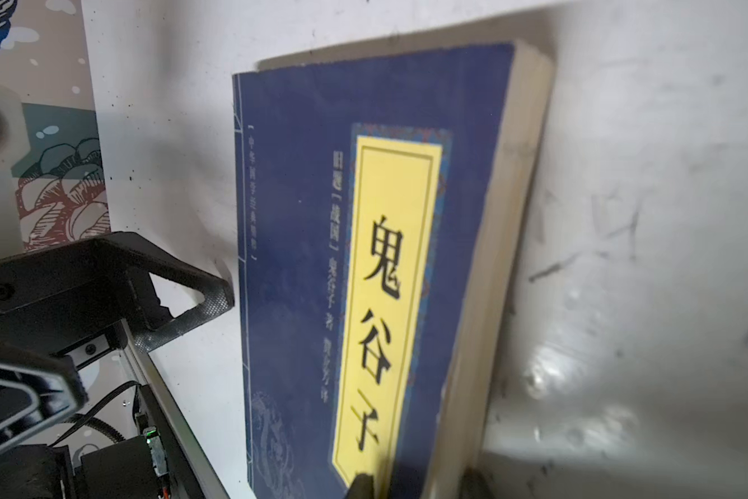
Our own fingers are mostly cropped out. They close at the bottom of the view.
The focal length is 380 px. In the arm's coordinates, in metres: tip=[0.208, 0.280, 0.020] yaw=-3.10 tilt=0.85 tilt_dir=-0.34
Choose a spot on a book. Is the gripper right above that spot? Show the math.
Book: at (385, 152)
Spot straight below the gripper: (415, 491)
Gap right in the picture ≈ -0.009 m
Gap up in the picture ≈ 0.077 m
Picture right, in the arm's axes = (cos(yaw), sin(yaw)) = (cos(-3.10), sin(-3.10)) = (-0.999, -0.042)
Picture up, in the arm's axes = (-sin(yaw), cos(yaw)) = (0.042, -0.999)
Move = gap right × picture right + gap up × picture up = -0.009 × (-0.999, -0.042) + 0.077 × (0.042, -0.999) = (0.012, -0.077) m
New position = tip + move = (0.208, 0.280) + (0.012, -0.077) = (0.220, 0.203) m
Length of the move = √(0.012² + (-0.077)²) = 0.078 m
Lined up (within 0.02 m)? 0.078 ≥ 0.02, so no
